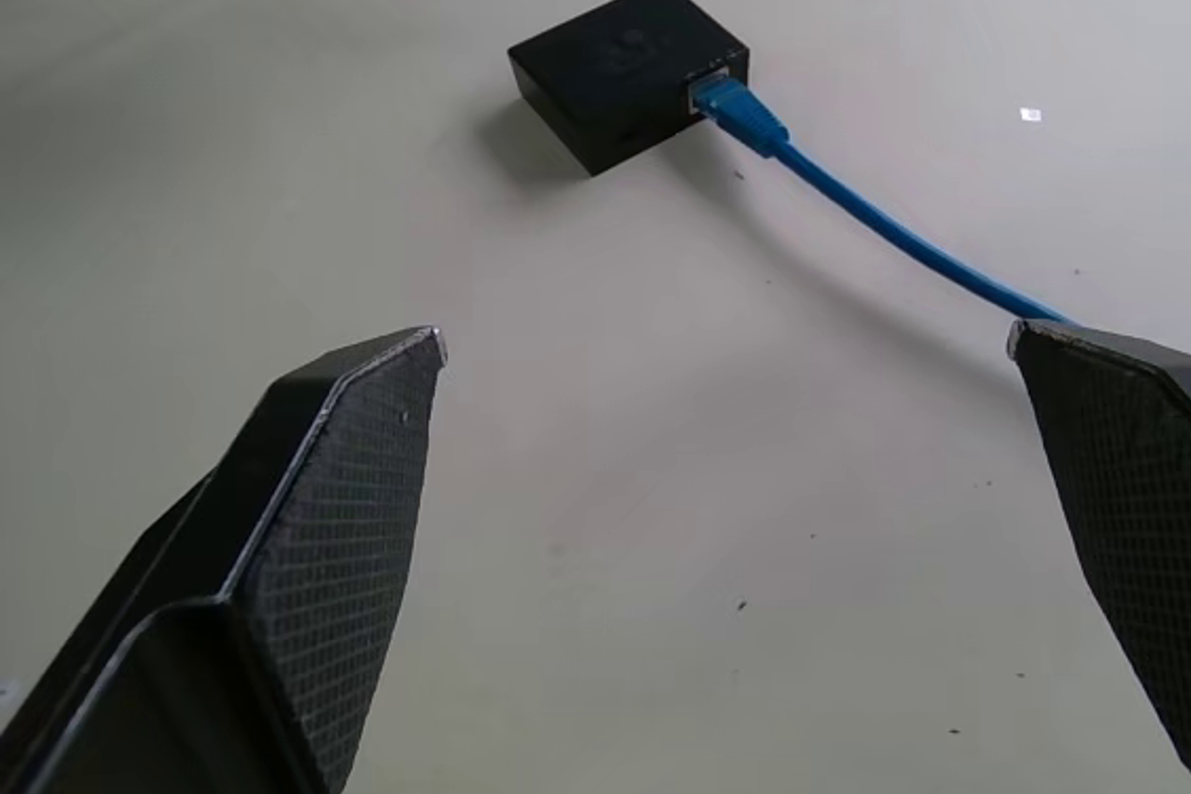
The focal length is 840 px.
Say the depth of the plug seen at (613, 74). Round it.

22 cm

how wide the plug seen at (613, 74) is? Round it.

6 cm

